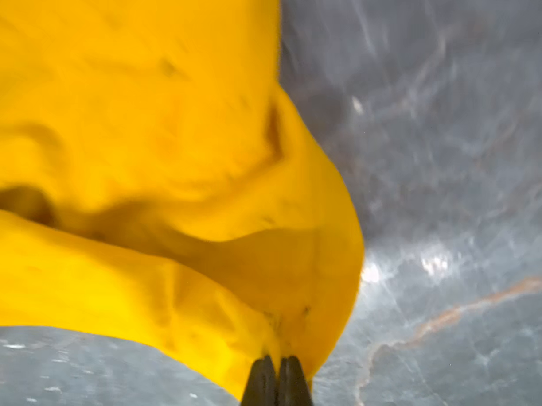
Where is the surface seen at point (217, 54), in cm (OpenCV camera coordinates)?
(-2.1, -5.4, 11.6)

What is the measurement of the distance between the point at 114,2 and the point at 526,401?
9.28 inches

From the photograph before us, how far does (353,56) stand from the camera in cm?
11.4

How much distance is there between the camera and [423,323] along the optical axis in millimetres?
134

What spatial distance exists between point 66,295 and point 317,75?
154 millimetres

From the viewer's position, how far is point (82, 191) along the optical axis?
13.9 cm

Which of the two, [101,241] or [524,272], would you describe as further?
[101,241]

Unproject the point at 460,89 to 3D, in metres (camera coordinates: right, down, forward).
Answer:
(0.070, -0.039, 0.109)

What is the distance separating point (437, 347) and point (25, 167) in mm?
209

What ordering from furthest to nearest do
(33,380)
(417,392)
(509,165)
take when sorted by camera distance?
1. (33,380)
2. (417,392)
3. (509,165)

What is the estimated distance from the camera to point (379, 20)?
0.11 m

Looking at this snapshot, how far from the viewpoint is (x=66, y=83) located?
13.0 centimetres

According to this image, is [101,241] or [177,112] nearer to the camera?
[177,112]

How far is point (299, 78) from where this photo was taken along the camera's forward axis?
0.12 m

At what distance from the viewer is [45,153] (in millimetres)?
139

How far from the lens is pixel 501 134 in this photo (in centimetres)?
10.9

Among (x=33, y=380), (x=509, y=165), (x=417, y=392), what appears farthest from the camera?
(x=33, y=380)

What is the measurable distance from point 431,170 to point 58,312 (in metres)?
0.19

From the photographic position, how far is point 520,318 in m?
0.12

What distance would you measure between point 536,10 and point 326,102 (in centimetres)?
7.3

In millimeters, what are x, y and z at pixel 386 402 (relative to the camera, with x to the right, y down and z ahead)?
(58, 93, 147)

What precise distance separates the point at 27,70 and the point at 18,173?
47 millimetres

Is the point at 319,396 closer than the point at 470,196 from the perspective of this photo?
No
